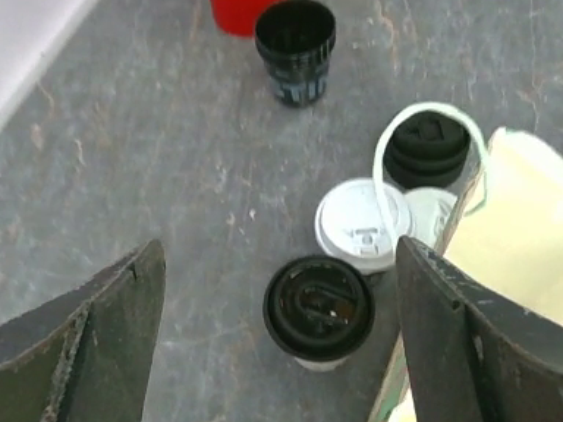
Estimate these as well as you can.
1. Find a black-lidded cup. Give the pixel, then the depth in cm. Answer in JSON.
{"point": [320, 309], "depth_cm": 45.7}
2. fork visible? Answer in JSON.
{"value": false}
